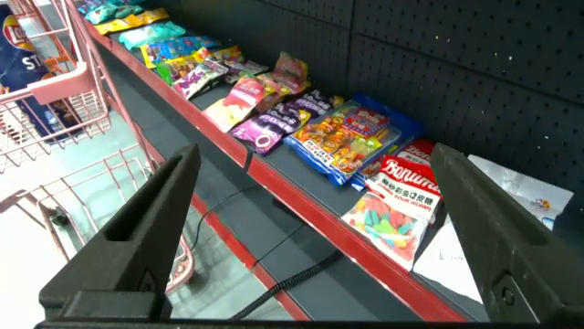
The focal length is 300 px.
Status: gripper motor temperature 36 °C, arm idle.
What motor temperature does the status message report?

36 °C

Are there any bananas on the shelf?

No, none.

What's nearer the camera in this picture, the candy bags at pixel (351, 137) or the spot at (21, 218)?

candy bags at pixel (351, 137)

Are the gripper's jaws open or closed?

The gripper's jaws are open.

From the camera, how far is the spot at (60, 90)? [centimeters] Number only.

42.5

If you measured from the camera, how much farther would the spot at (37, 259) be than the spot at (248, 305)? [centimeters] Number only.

23.3

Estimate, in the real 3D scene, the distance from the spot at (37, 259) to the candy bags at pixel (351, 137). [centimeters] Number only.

120.6

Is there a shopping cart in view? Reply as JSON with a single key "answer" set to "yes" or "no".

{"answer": "yes"}

